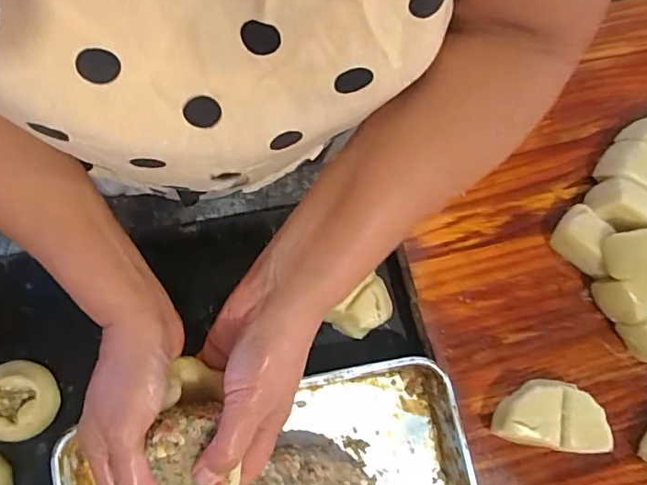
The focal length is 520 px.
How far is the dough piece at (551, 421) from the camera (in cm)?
52.7
